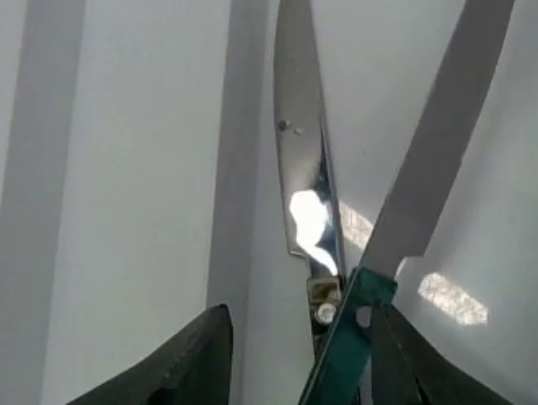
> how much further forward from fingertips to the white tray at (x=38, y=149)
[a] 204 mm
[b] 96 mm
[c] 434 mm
[b] 96 mm
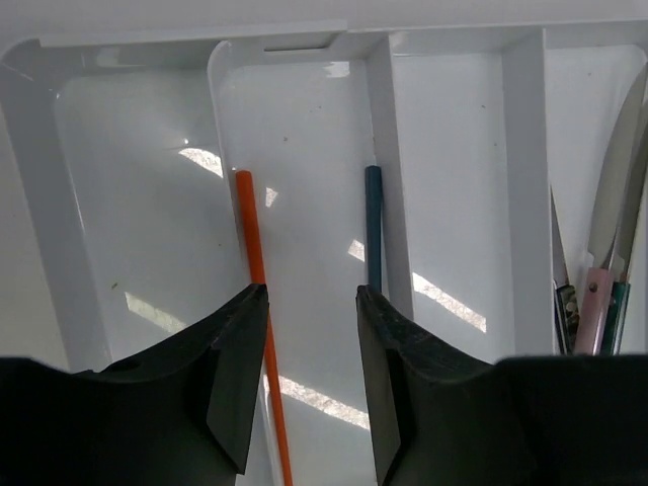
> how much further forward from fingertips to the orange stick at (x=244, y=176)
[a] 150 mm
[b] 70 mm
[b] 70 mm
